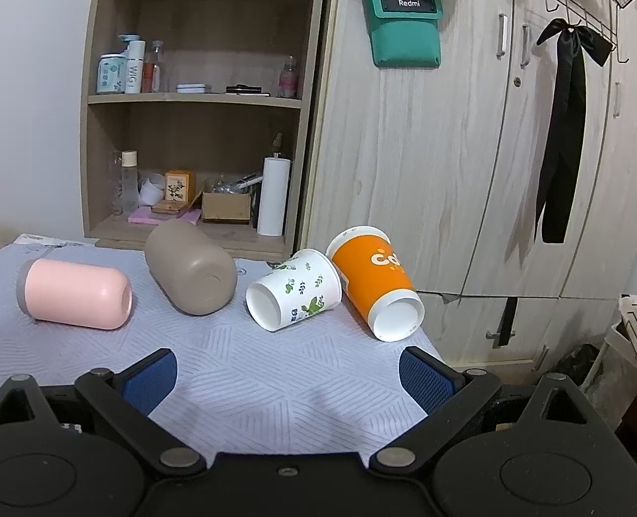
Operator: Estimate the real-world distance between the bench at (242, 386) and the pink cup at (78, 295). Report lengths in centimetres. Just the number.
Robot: 17.6
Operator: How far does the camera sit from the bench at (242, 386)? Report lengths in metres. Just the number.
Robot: 0.282
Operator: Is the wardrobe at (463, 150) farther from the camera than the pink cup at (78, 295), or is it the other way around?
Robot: wardrobe
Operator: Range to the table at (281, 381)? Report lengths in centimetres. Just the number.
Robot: 29.7
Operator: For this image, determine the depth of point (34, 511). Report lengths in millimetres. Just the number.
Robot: 31
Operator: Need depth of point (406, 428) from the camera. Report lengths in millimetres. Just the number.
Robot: 262
